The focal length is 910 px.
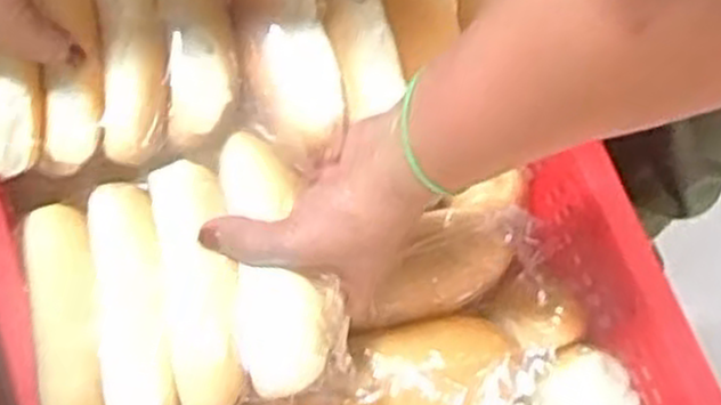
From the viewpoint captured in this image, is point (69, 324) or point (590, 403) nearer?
point (69, 324)

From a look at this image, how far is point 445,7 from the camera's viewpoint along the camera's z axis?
548 millimetres

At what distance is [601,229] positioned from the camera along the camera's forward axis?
559mm

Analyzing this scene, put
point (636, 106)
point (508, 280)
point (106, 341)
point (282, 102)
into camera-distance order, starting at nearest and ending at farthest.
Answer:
1. point (636, 106)
2. point (106, 341)
3. point (282, 102)
4. point (508, 280)

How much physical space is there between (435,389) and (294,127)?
0.167 metres

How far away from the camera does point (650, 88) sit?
0.277 meters

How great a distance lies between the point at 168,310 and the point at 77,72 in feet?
0.450

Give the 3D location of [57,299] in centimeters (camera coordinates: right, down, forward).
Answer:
(-15.9, 5.1, 46.0)

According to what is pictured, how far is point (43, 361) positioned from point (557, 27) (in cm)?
29.9

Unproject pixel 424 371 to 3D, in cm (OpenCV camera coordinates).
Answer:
(3.5, 9.5, 52.1)

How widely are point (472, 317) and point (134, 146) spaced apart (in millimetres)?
220

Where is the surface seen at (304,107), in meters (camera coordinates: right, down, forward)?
(-0.032, -0.053, 0.515)

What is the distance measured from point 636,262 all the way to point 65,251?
0.319 meters

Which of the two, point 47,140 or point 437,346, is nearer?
point 47,140

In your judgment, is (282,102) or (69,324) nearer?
(69,324)

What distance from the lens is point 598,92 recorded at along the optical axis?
0.289 meters

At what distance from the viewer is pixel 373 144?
41.2cm

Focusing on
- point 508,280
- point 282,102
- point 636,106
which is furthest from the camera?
point 508,280

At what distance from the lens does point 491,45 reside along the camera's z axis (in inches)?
12.93

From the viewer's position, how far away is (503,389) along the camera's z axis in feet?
1.723

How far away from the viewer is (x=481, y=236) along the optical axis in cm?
55.8

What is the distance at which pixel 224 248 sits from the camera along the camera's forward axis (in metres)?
0.455

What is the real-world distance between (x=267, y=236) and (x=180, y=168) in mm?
86
